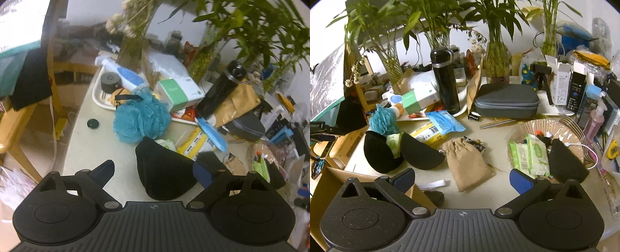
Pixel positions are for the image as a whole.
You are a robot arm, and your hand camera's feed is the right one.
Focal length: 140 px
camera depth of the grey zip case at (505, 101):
412mm
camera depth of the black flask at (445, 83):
446mm
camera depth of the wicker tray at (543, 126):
398mm
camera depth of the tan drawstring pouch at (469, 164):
340mm
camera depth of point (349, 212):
42mm
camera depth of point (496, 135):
436mm
